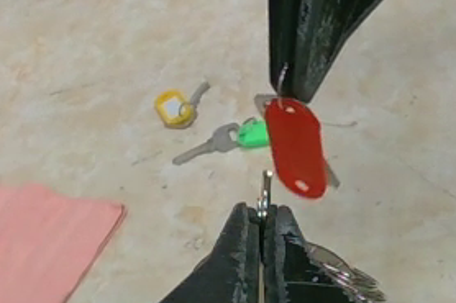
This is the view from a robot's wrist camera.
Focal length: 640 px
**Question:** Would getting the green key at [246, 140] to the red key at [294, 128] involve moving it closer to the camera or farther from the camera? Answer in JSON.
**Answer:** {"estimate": "closer"}

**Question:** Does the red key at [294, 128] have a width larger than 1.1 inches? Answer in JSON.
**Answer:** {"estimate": false}

